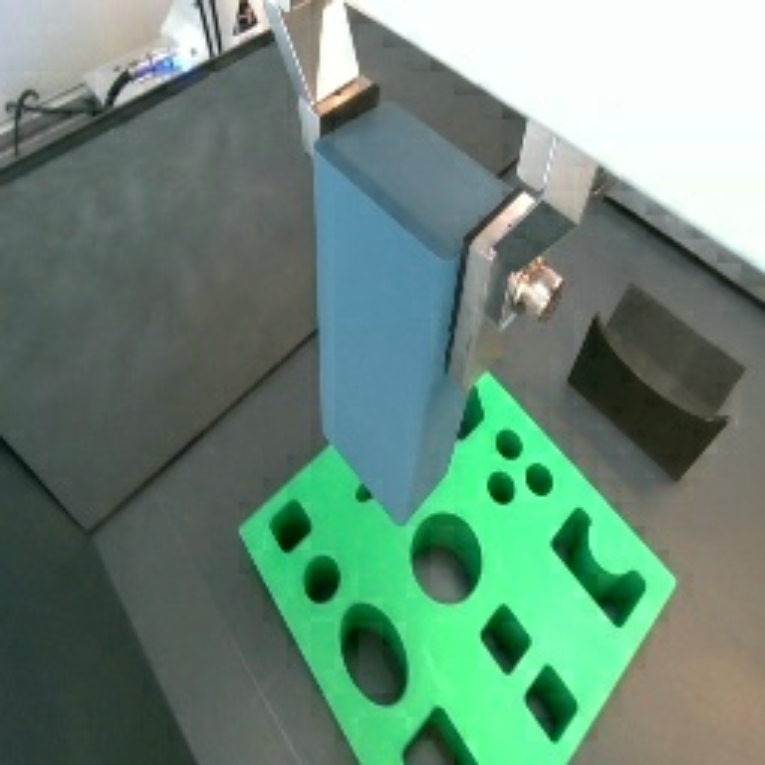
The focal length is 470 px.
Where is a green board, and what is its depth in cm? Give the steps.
Pixel: (512, 608)
Edge pixels: (332, 706), (584, 482)
Size in the image = sqrt((584 - 332)**2 + (706 - 482)**2) = 337 px
True size ~ 22.7 cm
Depth = focal length * true size / size in the image = 470 * 22.7 / 337 = 31.7 cm
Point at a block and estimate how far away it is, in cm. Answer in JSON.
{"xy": [395, 204], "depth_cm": 11.9}
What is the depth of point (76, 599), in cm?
33.0
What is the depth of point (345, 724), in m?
0.294
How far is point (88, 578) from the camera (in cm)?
35.9
